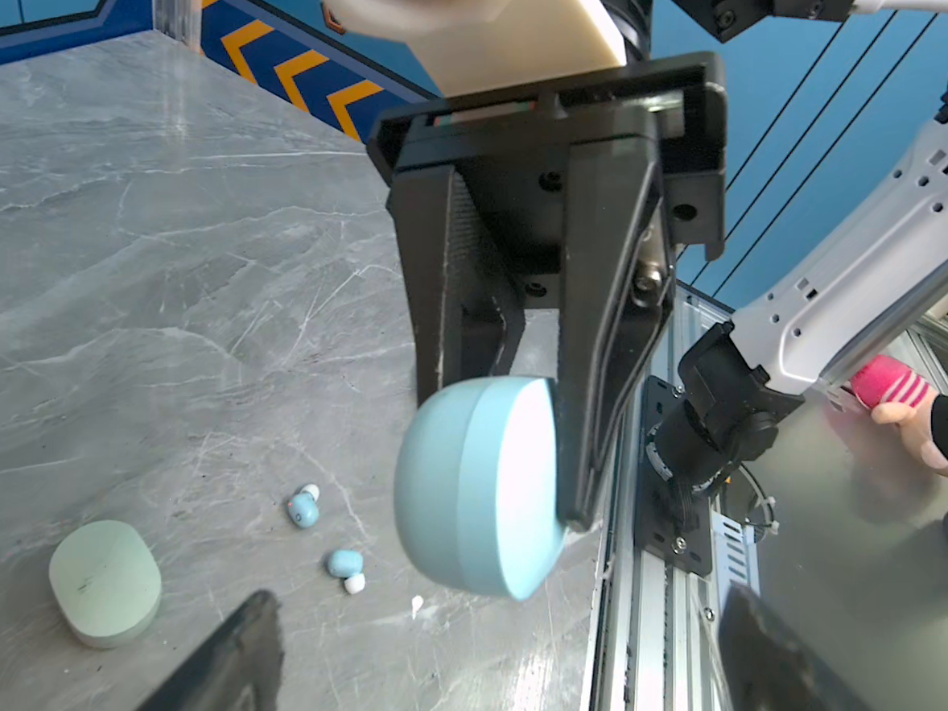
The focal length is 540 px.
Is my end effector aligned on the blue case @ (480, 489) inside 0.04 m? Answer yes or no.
yes
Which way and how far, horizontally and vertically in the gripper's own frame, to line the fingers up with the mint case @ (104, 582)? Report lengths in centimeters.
Move the gripper 19.8 cm left and 15.0 cm down.
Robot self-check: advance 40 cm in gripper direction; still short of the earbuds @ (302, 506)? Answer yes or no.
no
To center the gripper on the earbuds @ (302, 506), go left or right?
For the earbuds @ (302, 506), it's left.
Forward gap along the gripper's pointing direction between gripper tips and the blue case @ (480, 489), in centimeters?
1.3 cm ahead.
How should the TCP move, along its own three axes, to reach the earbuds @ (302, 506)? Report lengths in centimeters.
The TCP reaches the earbuds @ (302, 506) after a tool-frame translation of 12.6 cm left, 17.6 cm down and 20.1 cm forward.
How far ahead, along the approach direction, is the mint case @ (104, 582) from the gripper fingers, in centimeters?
12.8 cm more.
